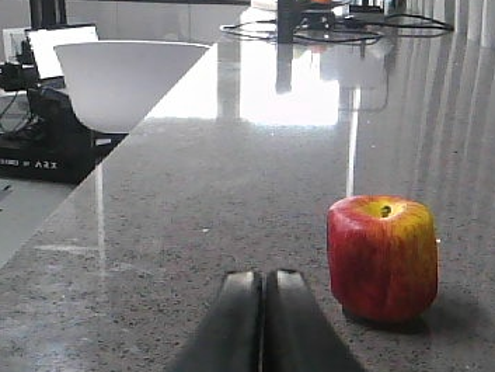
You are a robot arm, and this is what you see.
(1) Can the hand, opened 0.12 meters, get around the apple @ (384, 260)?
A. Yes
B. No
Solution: A
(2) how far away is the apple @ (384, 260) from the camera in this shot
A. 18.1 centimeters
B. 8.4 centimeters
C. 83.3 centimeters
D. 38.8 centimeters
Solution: D
